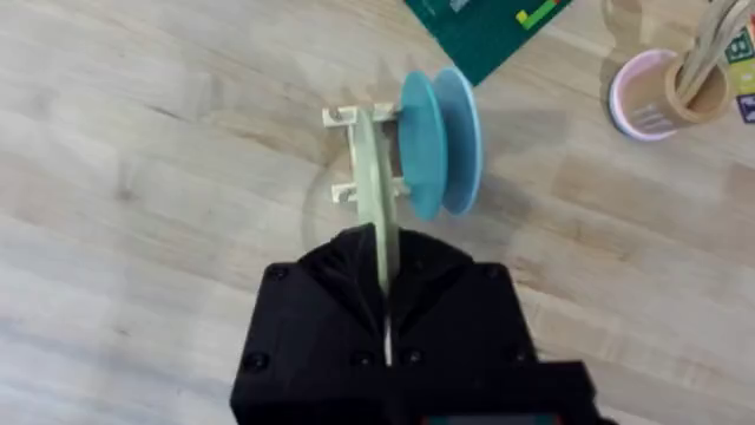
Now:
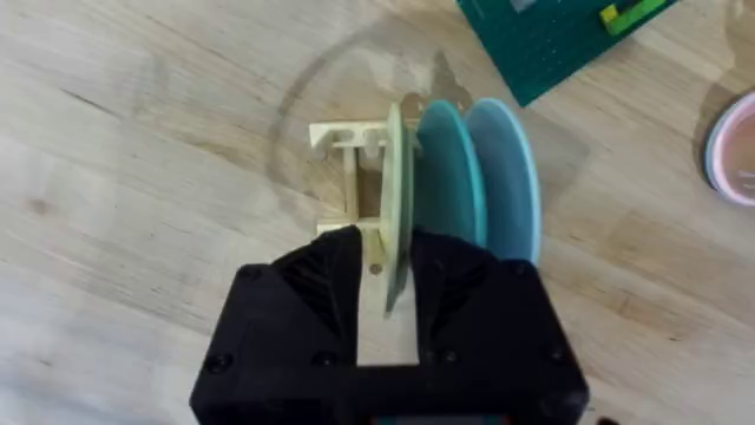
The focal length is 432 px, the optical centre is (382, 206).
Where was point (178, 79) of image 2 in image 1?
[229, 91]
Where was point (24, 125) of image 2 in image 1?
[117, 134]
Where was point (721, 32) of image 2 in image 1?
[601, 24]
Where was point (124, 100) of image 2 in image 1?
[191, 109]
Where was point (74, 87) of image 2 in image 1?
[155, 103]
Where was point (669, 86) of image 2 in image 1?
[575, 63]
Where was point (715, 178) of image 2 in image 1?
[620, 122]
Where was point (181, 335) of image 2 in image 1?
[233, 296]
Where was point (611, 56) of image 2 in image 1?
[530, 45]
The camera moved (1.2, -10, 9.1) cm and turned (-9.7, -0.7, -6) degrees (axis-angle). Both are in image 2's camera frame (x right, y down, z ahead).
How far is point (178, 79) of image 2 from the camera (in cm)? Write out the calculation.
In image 1: (229, 91)
Lens distortion: small
With the camera's turn undone = (229, 91) rotated by (9.7, 0.7, 6) degrees = (243, -8)
Parallax in y = -8 - 79 = -87 px
Pixels from centre = -8 - 206 = -214 px
Depth = (focal length * move down - pixels from centre * move ahead) / parallax = (432 * (-10) - (-214) * 9.1) / (-87) = (-4320 - (-1947.4)) / (-87) = -2372.6 / (-87) = 27.3 cm
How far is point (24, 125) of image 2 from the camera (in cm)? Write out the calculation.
In image 1: (117, 134)
Lens distortion: small
With the camera's turn undone = (117, 134) rotated by (9.7, 0.7, 6) degrees = (125, 28)
Parallax in x = 125 - 24 = 101 px
Pixels from centre = 125 - 382 = -257 px
Depth = (focal length * move right - pixels from centre * move ahead) / parallax = (432 * 1.2 - (-257) * 9.1) / 101 = (518.4 - (-2338.7)) / 101 = 2857.1 / 101 = 28.3 cm
